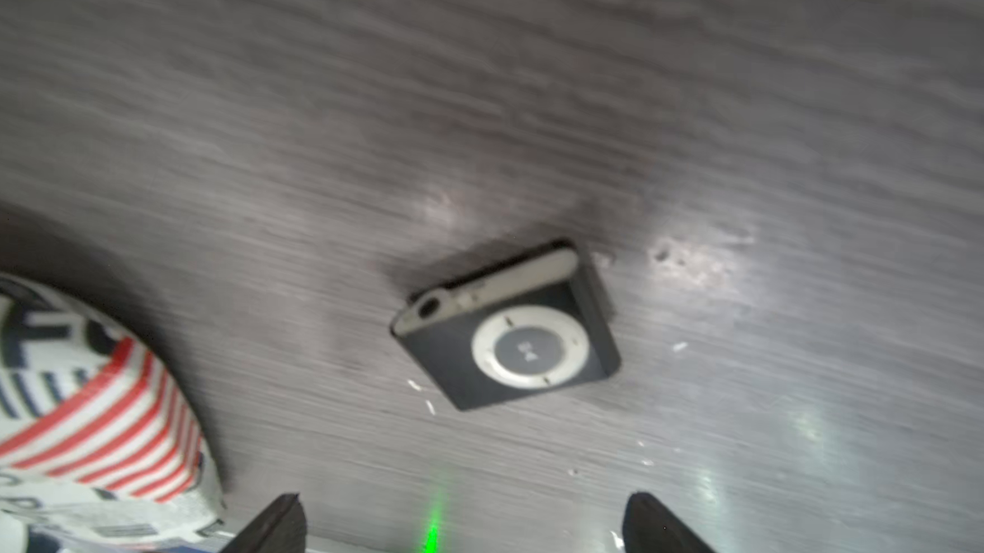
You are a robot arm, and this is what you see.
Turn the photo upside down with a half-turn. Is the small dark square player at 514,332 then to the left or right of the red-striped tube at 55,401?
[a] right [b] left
[b] left
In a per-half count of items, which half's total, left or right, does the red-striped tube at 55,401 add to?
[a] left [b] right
[a] left
